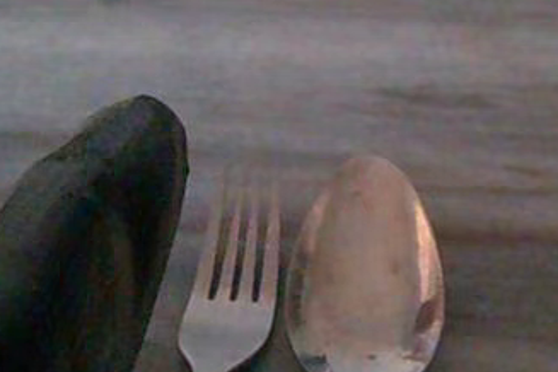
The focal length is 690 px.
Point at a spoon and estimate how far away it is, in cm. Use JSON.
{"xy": [366, 284], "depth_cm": 17.8}
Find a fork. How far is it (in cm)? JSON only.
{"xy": [215, 325], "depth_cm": 16.8}
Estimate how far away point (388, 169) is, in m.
0.203
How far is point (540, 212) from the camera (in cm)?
20.9
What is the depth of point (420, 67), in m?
0.276
